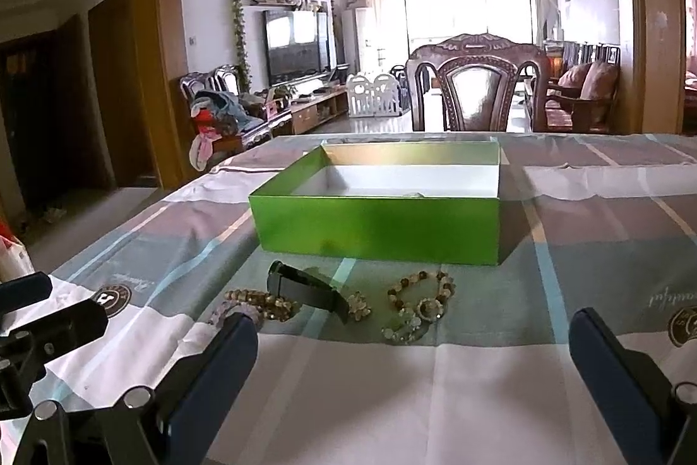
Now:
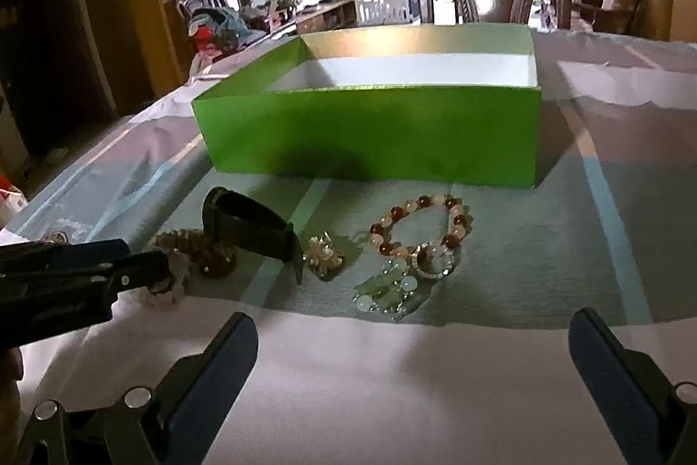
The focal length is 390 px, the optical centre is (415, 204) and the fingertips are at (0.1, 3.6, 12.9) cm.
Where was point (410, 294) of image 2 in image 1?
[416, 328]
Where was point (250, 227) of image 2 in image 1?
[307, 287]
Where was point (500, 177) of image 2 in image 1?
[474, 259]
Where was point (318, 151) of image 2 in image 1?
[343, 237]
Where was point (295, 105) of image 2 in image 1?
[326, 205]
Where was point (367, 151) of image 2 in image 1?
[380, 239]
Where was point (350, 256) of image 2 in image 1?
[375, 308]
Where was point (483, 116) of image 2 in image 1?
[463, 218]
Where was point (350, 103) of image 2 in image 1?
[369, 206]
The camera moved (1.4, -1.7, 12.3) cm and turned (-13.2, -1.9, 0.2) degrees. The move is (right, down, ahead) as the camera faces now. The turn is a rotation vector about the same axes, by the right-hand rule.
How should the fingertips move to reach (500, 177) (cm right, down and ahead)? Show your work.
Match in image 1: (474, 259)
Lens distortion: small
Without the rotation = (474, 259) rotated by (13.2, 1.9, -0.2) degrees = (487, 169)
Parallax in x = 487 − 500 = -13 px
Pixels from centre = 487 − 415 = 72 px
Depth = (focal length × move right − pixels from centre × move ahead) ÷ parallax = (390 × 1.4 − 72 × 12.3) ÷ (-13) = (546 − 885.6) ÷ (-13) = -339.6 ÷ (-13) = 26.1 cm
Right of the camera = (x − centre x) × depth ÷ focal length = (500 − 415) × 26.1 ÷ 390 = 5.7 cm
Down from the camera = (y − centre y) × depth ÷ focal length = (177 − 204) × 26.1 ÷ 390 = -1.8 cm
From the fingertips = (right, down, depth) − fingertips = (5.7, -1.8, 26.1) − (0.1, 3.6, 12.9) = (5.6, -5.4, 13.2) cm
Between the fingers? no
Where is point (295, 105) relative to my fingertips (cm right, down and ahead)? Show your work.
Match in image 1: (326, 205)
Lens distortion: too large to triangulate
Estimated depth ≈ 25.8 cm
Right of the camera ≈ -8.4 cm
Down from the camera ≈ -7.0 cm
From the fingertips = (right, down, depth) − fingertips = (-8.4, -7.0, 25.8) − (0.1, 3.6, 12.9) = (-8.5, -10.6, 12.9) cm
Between the fingers? no
